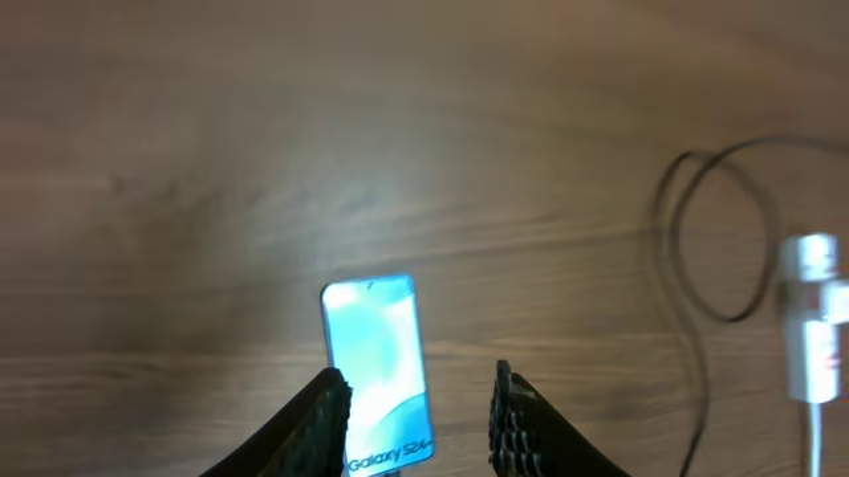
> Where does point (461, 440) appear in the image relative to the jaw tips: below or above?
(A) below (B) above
A
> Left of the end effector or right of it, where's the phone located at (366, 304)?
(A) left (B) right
A
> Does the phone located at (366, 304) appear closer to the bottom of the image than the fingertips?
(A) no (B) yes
A
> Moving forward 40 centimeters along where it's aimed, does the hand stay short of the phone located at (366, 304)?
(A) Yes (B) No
B
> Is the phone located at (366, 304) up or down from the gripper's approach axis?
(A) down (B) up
A
